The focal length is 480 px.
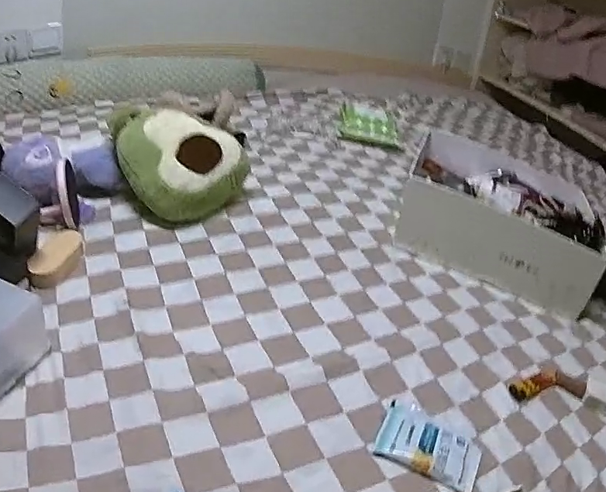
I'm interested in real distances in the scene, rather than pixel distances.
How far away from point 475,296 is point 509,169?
12.03 inches

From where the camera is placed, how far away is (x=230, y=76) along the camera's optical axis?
3.858 feet

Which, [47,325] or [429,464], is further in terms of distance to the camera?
[47,325]

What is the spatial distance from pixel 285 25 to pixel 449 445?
123.7 centimetres

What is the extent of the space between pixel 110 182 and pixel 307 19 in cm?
93.8

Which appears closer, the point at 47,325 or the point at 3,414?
the point at 3,414

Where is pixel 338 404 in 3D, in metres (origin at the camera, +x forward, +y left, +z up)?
(0.416, -0.034, -0.141)

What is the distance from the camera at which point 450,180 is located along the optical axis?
0.715 m

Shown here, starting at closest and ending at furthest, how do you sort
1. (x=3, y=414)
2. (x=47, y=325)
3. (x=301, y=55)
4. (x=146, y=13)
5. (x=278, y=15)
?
1. (x=3, y=414)
2. (x=47, y=325)
3. (x=146, y=13)
4. (x=278, y=15)
5. (x=301, y=55)

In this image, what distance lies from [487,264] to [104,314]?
19.98 inches

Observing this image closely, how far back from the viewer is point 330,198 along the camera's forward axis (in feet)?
2.530

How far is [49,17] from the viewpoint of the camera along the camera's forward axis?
980 millimetres

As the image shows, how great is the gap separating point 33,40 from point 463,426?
1.215 m

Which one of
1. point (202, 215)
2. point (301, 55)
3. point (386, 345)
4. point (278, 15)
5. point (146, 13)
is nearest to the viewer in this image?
point (386, 345)

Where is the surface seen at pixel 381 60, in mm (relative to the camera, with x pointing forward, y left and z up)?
(1506, -280, 631)

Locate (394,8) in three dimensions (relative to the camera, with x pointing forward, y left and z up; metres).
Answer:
(1.412, -0.327, 0.791)

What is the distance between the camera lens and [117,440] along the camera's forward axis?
340 mm

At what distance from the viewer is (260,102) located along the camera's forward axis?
1127 millimetres

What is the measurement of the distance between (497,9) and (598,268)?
1375 millimetres

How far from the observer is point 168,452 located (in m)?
0.341

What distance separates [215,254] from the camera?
1.927 ft

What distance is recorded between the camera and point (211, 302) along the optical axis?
509mm

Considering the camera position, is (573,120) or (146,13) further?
(573,120)
